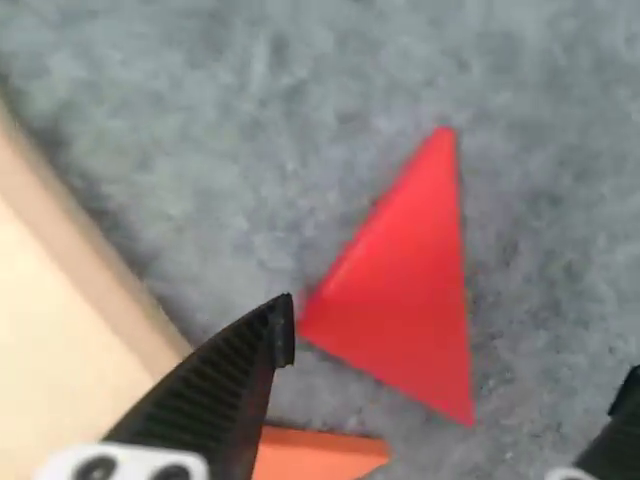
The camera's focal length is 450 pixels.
- I'd like the distance from the camera to the spot at (352, 344). Give it in mm. Roughly is fine. Just the number.
= 130
- How far is the spot at (88, 385) from where the picture was taken, in mm? Roughly is fine. Just the number.
= 124
- Compute the depth of the spot at (512, 231) in camera coordinates. Give it in mm. Roughly is fine. Just the number.
= 138
- Straight-line distance, the spot at (458, 155) to the spot at (632, 151), in mm? Roughly is fine. Just the number.
= 55
